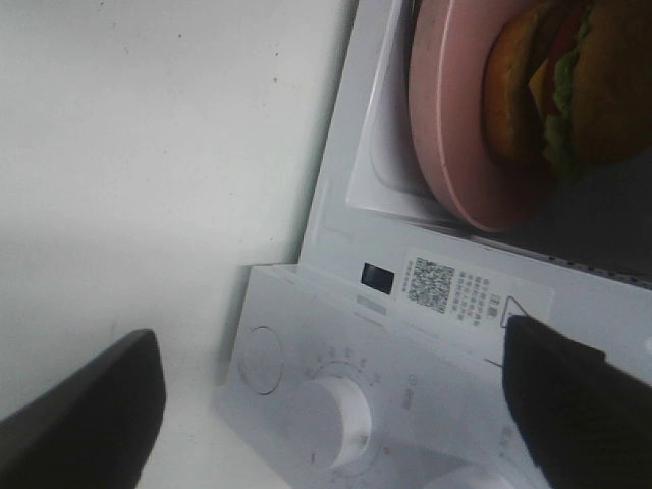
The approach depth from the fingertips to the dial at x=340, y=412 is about 7.0 cm.
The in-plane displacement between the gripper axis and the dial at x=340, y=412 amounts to 0.7 cm to the right and 7.7 cm down.
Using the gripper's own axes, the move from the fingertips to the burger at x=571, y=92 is 14.1 cm to the right, 3.9 cm up and 19.3 cm forward.
